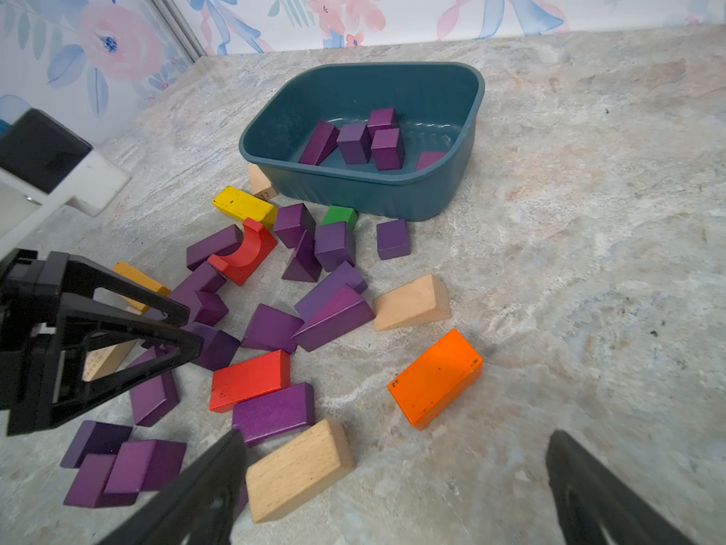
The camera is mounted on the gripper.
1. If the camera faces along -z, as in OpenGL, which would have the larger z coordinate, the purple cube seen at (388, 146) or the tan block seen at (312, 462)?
the tan block
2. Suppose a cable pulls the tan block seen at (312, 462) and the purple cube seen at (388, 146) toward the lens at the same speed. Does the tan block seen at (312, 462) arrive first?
yes
